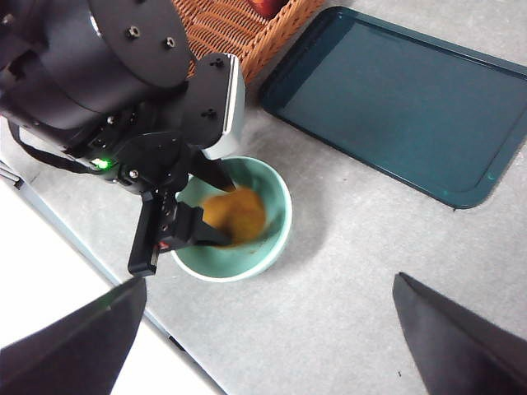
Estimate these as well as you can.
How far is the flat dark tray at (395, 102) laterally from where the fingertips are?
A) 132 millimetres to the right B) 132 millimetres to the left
A)
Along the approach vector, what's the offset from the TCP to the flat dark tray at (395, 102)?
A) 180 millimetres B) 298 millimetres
B)
